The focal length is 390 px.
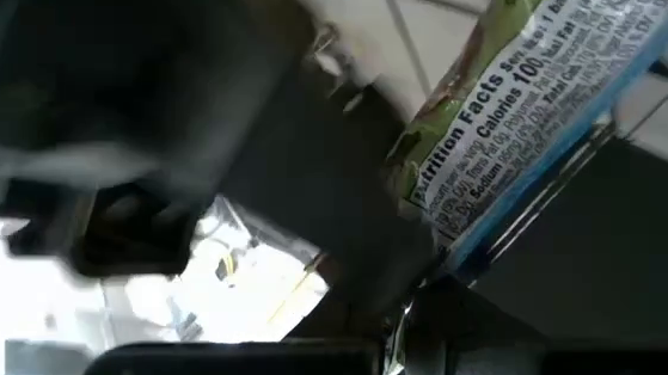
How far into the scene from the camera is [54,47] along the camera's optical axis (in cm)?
6.3

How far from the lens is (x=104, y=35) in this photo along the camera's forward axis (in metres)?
0.063

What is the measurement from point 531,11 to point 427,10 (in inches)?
110.55

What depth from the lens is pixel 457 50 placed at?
269.2cm

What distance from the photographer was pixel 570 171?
2.058 meters

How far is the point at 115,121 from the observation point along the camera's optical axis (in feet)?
0.206

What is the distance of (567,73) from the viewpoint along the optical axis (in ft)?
0.269

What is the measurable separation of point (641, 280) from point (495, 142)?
85.03 inches

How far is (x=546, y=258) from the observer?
1.924m

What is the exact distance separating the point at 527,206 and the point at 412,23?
1.595 m

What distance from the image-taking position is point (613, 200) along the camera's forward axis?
1.893 metres

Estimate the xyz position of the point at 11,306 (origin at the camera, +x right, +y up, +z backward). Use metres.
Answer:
(-2.036, -0.751, -2.481)

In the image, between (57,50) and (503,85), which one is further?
(503,85)

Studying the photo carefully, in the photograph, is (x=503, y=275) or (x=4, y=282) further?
(x=4, y=282)

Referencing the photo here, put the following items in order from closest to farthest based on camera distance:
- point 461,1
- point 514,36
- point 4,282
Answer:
point 514,36, point 461,1, point 4,282

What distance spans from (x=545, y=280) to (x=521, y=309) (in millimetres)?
192

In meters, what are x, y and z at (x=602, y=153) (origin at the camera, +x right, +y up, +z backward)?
(1.446, 0.183, -2.015)

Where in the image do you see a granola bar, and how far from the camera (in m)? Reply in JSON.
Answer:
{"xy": [534, 99], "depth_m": 0.085}
